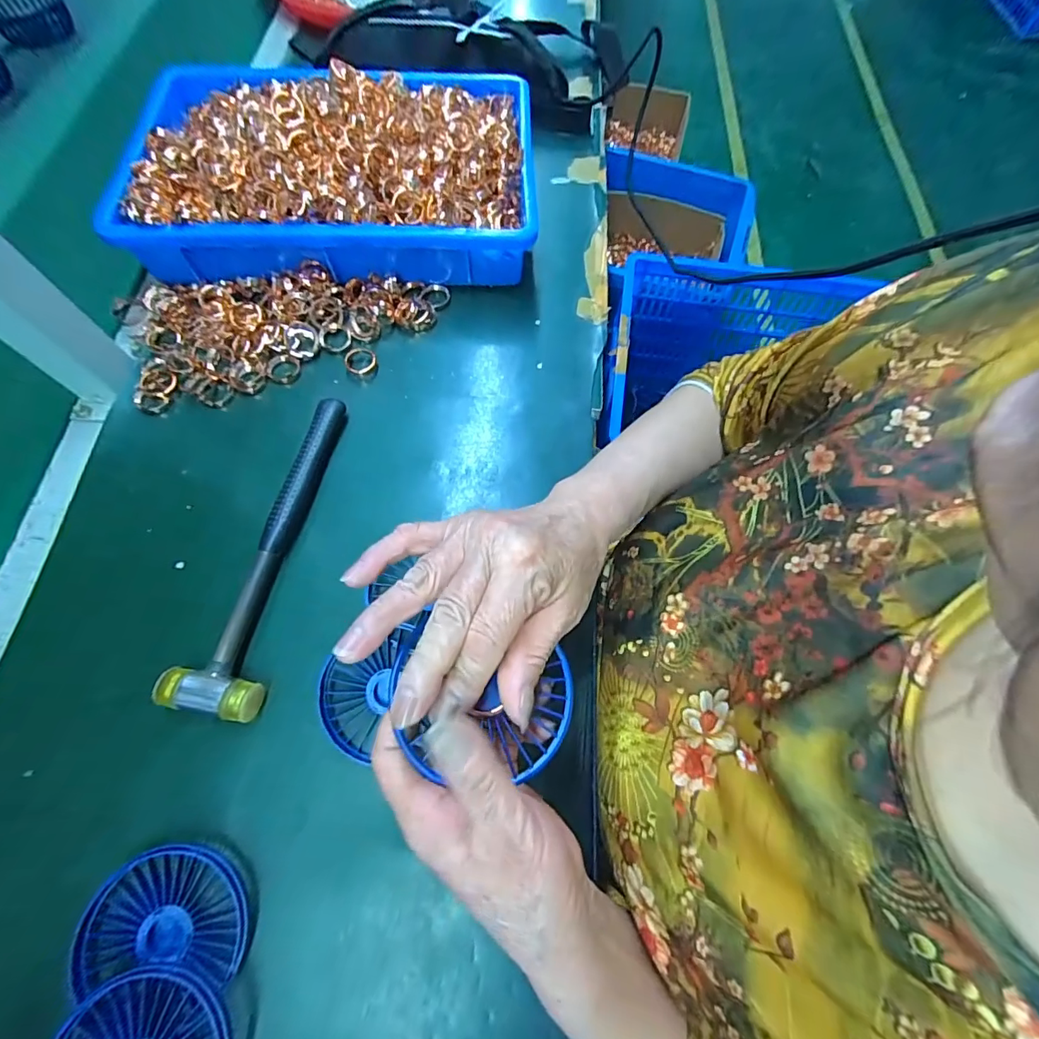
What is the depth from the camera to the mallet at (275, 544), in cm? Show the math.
Edges: (346, 406), (170, 709)
Actual size parallel to the image plane ≈ 25.6 cm
Size in the image = √((346 − 170)² + (709 − 406)²) = 350 px
Focal length ≈ 470 px
Distance from the camera = focal length × actual size / size in the image = 470 × 25.6 / 350 = 34.4 cm
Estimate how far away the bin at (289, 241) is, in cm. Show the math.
Edges: (93, 214), (539, 217)
Actual size parallel to the image plane ≈ 41.6 cm
Size in the image = √((539 − 93)² + (217 − 214)²) = 446 px
Distance from the camera = focal length × actual size / size in the image = 470 × 41.6 / 446 = 43.8 cm
